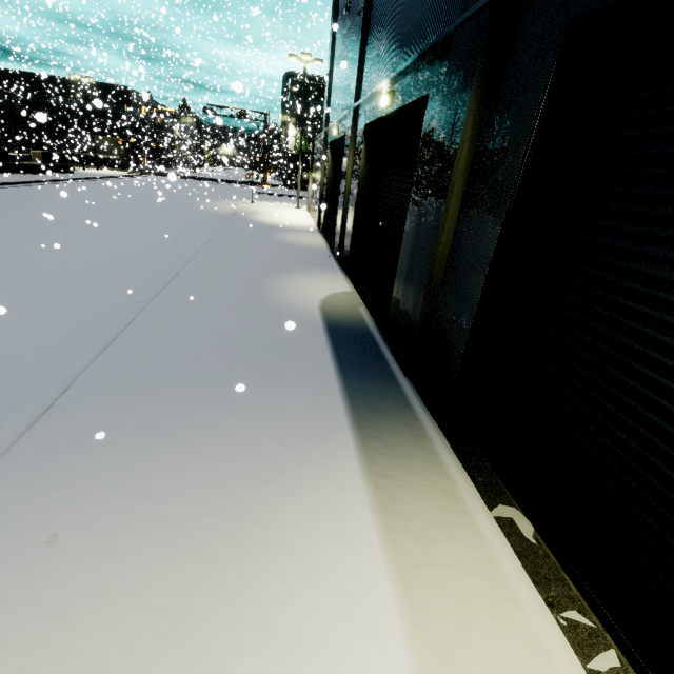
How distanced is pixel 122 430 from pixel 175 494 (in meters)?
1.25

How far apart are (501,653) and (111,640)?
2741 mm

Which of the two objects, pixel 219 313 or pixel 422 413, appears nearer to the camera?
pixel 422 413

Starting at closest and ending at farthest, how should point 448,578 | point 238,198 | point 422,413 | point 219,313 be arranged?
point 448,578 → point 422,413 → point 219,313 → point 238,198

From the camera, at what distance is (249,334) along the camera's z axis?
6.59 m

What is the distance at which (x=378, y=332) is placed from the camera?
24.0 feet

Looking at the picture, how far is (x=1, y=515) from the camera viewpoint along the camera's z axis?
295 cm

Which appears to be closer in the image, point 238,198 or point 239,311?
point 239,311

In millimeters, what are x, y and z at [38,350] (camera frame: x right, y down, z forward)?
(-5132, 226, 5793)

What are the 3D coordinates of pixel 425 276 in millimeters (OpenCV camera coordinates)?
(1345, -915, 5094)

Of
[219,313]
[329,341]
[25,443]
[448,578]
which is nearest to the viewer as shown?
[448,578]

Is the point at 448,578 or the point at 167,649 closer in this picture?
the point at 167,649

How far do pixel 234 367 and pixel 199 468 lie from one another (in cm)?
208

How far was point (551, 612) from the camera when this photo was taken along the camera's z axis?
9.37 feet

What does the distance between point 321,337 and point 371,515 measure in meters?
3.93

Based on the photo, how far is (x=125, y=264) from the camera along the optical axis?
1052 centimetres

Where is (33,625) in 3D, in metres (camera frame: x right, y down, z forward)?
(-2.08, 1.97, 2.31)

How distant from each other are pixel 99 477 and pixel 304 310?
5.32 metres

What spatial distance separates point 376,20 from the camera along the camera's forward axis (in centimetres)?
907

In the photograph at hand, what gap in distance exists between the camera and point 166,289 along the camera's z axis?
8305 millimetres

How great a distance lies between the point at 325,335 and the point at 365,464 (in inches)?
134

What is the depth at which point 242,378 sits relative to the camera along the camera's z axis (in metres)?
5.22

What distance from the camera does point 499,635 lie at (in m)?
2.55
